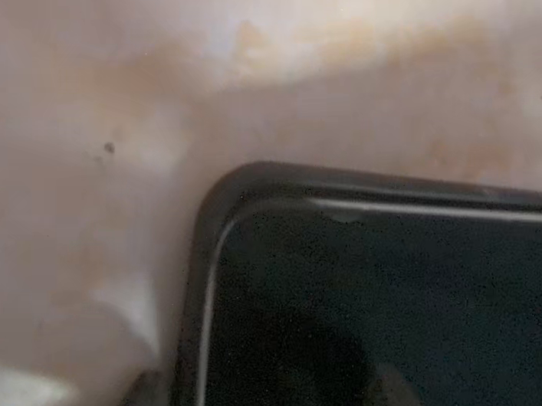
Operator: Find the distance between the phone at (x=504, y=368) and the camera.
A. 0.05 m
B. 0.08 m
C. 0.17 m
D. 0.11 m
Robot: D.
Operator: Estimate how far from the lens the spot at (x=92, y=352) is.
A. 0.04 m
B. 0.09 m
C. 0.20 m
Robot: B.
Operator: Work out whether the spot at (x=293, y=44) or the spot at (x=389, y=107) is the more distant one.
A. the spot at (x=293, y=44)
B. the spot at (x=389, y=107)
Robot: B.
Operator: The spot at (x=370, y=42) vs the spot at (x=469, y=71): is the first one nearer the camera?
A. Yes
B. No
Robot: A.
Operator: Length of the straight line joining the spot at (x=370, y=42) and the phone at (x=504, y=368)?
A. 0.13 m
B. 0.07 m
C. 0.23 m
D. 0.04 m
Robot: B.
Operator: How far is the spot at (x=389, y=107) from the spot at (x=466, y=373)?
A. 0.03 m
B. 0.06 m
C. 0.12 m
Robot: B.
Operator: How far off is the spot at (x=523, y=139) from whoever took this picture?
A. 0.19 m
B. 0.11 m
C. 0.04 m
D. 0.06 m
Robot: A.
